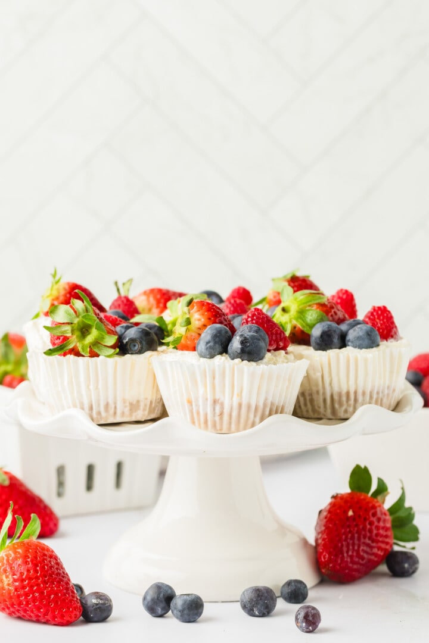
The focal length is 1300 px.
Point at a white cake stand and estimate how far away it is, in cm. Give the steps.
Location: (210, 496)
Endpoints: (11, 415), (406, 422)
Span in pixels = sqrt((406 - 11)**2 + (422 - 415)**2) = 395 px
Actual span ~ 18.6 cm
Distance from the camera = focal length * actual span / span in pixels = 1300 * 18.6 / 395 = 61.2 cm
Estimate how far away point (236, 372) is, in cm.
57.3
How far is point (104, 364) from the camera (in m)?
0.589
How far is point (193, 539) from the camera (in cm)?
61.6
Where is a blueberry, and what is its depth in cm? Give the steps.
Location: (248, 346)
Endpoints: (228, 346), (267, 345)
Span in pixels = sqrt((267 - 228)**2 + (346 - 345)**2) = 39 px
Actual span ~ 1.7 cm
Distance from the camera = focal length * actual span / span in pixels = 1300 * 1.7 / 39 = 56.7 cm
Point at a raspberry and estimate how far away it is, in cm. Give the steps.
Location: (269, 328)
Endpoints: (249, 311), (286, 347)
Span in pixels = sqrt((286 - 249)**2 + (347 - 311)**2) = 52 px
Actual span ~ 2.4 cm
Distance from the camera = focal length * actual span / span in pixels = 1300 * 2.4 / 52 = 60.0 cm
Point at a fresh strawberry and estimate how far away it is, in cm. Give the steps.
Location: (360, 529)
Endpoints: (325, 576), (403, 487)
Span in pixels = sqrt((403 - 325)**2 + (576 - 487)**2) = 118 px
Actual span ~ 5.6 cm
Distance from the camera = focal length * actual span / span in pixels = 1300 * 5.6 / 118 = 61.7 cm
